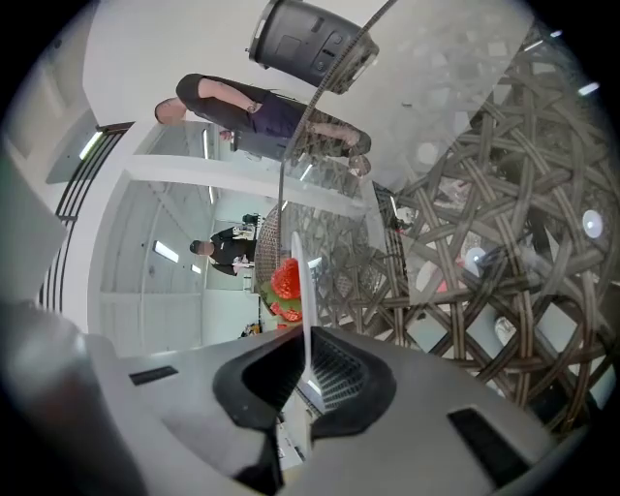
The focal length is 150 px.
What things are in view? In view are a gripper holding a thin white object, red strawberries with green leaves, a woven surface under a clear top, a dark bin-like container, people in dark clothes, and ceiling lights.
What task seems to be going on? The gripper is holding a thin white object near some strawberries, perhaps to move it or set it down.
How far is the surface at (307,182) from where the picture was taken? 27.3 cm
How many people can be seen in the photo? Two people can be seen.
